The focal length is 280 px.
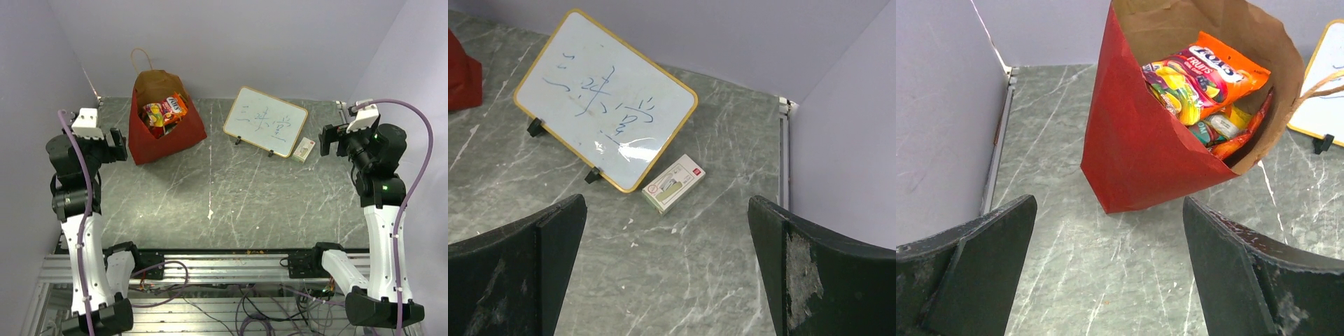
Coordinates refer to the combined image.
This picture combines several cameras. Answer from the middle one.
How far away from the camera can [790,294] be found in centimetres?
9.8

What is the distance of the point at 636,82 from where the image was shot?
478 mm

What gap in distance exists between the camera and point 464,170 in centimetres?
47.3

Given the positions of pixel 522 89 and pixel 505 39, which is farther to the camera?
pixel 505 39

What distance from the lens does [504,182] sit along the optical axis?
0.476m

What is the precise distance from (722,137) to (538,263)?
1.745 feet

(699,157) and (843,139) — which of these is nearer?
(843,139)

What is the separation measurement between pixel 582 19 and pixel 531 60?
18.7 cm

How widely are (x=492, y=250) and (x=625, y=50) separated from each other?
47.1cm

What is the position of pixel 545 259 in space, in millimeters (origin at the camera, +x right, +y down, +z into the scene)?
(-48, 34, 101)

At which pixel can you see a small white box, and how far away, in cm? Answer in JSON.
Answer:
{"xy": [673, 183], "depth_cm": 48.7}

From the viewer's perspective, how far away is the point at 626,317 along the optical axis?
1.366 ft

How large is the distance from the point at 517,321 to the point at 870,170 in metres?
0.450

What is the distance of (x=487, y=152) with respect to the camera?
0.494m

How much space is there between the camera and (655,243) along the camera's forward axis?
1.550 ft

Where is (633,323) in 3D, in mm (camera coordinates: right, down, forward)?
(-66, 239, 414)

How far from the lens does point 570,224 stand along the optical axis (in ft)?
0.410

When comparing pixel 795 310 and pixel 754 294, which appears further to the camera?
pixel 754 294

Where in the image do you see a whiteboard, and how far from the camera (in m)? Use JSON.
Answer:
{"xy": [605, 98], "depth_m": 0.487}
